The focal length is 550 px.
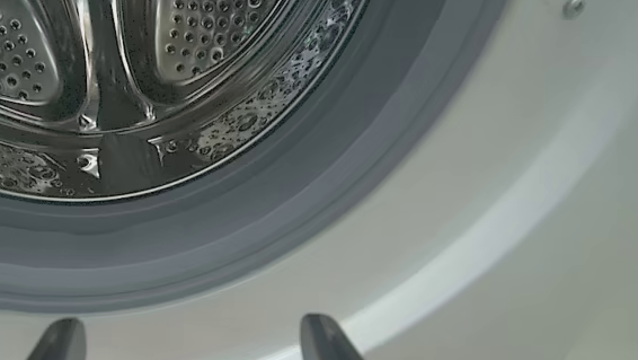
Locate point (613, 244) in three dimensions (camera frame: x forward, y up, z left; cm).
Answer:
(30.4, -3.3, -14.1)

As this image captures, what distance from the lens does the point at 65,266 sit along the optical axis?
8.76 inches

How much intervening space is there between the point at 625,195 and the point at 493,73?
0.09 m

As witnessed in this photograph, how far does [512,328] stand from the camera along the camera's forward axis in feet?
1.06

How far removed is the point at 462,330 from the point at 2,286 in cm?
23.4

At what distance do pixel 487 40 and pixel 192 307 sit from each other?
0.17 metres

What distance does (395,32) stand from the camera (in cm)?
24.4

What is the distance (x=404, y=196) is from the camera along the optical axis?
0.27 meters

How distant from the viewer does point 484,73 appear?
0.25m

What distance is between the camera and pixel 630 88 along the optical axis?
258 mm

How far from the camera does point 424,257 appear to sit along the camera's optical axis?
289 millimetres

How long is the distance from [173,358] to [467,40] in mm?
193

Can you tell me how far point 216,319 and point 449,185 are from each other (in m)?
0.12

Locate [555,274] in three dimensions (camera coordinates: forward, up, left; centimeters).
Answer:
(30.5, -4.9, -11.6)

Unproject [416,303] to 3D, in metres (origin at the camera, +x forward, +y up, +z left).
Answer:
(0.289, -0.062, -0.048)

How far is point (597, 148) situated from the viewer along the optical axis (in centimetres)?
26.7

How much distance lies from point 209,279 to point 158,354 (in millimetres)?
52

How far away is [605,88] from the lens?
261 mm
